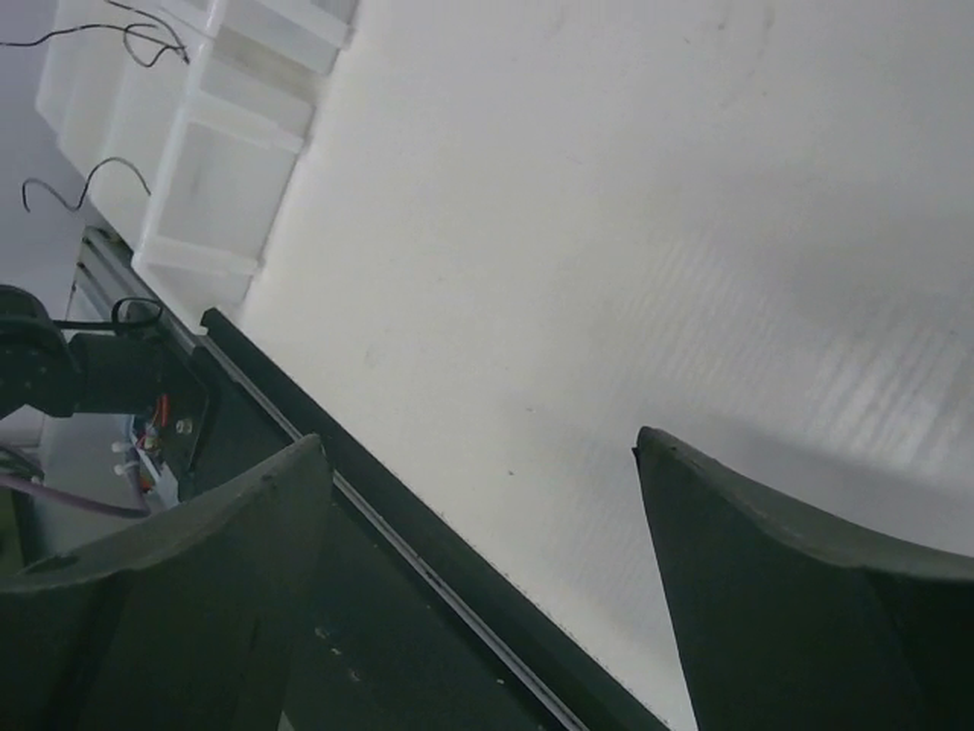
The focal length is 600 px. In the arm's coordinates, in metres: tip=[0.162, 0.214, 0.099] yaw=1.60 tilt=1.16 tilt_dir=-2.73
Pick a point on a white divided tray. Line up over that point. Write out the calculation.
White divided tray: pixel (210, 128)
Going straight down, the gripper lands at: (645, 446)
Gap right in the picture: about -0.230 m
Gap up in the picture: about 0.184 m
Picture right, in the arm's axes = (cos(yaw), sin(yaw)) = (cos(1.60), sin(1.60)) = (-0.029, 1.000)
Picture up, in the arm's axes = (-sin(yaw), cos(yaw)) = (-1.000, -0.029)
Move = gap right * picture right + gap up * picture up = -0.230 * (-0.029, 1.000) + 0.184 * (-1.000, -0.029) = (-0.177, -0.235) m
Target = tip + move = (0.162, 0.214) + (-0.177, -0.235) = (-0.015, -0.021) m
Length of the move = sqrt((-0.177)^2 + (-0.235)^2) = 0.294 m
Lined up before the move (within 0.02 m)? 0.294 >= 0.02, so no
